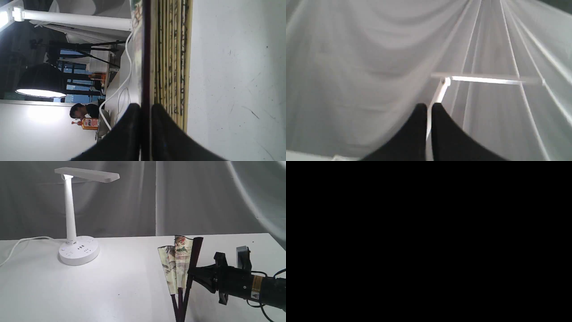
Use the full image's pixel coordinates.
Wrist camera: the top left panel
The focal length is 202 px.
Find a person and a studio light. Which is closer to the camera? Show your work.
Person: at (77, 111), depth ≈ 304.3 cm
Studio light: at (40, 92), depth ≈ 346.0 cm
Compare the depths: 304.3 < 346.0
Answer: person
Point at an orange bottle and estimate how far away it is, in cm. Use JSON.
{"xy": [89, 123], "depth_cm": 177.9}
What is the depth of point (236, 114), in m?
0.192
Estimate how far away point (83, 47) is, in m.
2.504
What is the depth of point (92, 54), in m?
2.637
